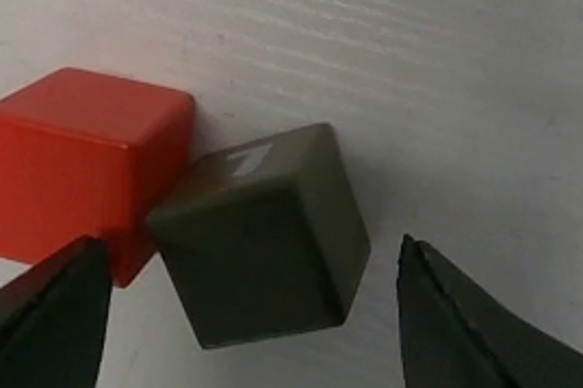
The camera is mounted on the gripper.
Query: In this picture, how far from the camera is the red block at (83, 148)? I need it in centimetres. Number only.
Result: 14.5
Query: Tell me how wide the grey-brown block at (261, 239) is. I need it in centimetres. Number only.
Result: 3.8
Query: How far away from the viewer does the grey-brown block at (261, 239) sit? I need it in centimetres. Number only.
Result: 14.2
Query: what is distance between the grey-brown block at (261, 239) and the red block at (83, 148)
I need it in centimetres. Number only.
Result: 3.4
